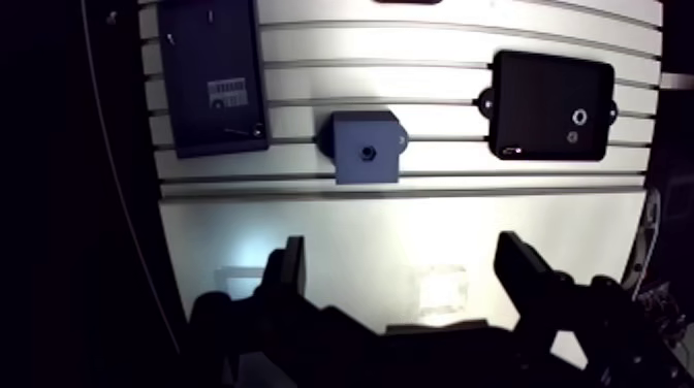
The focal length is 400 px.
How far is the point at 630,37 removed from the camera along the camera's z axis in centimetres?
44.4

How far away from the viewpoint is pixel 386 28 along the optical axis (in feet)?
1.509

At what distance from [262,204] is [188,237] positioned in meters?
0.128

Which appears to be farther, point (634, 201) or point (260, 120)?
point (634, 201)

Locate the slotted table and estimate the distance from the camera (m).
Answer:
[434,196], 0.534 m

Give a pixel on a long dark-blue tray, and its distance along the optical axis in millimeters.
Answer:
(212, 76), 475 millimeters

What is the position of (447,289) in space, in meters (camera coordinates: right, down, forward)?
(0.180, 0.142, 0.587)

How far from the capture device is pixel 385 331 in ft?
2.044

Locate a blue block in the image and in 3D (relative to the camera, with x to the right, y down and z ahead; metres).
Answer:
(367, 148), at (0.040, -0.058, 0.454)

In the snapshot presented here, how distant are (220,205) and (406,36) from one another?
1.100ft

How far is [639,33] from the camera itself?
17.31 inches

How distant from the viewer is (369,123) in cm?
43.7

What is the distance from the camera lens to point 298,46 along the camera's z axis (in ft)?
1.539

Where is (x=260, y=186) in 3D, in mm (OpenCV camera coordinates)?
(-98, -16, 540)

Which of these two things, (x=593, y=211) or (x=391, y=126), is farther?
(x=593, y=211)

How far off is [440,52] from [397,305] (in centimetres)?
38.3

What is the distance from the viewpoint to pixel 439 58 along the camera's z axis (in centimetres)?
47.4

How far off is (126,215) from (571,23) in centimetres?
67.6

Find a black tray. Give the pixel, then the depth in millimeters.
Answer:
[550,106], 488 millimeters

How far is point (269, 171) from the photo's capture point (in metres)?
0.531

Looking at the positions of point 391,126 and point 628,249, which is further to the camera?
point 628,249
